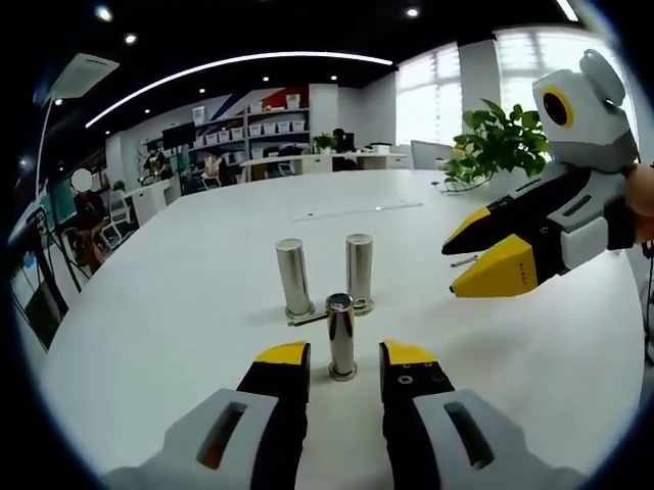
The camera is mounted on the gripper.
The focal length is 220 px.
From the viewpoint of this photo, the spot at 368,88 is 453 cm away.
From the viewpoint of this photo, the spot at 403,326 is 16 cm away.
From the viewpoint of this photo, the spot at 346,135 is 353 cm away.
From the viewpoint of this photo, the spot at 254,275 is 23 cm away.
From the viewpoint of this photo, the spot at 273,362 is 8 cm away.
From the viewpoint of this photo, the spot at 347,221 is 38 cm away.
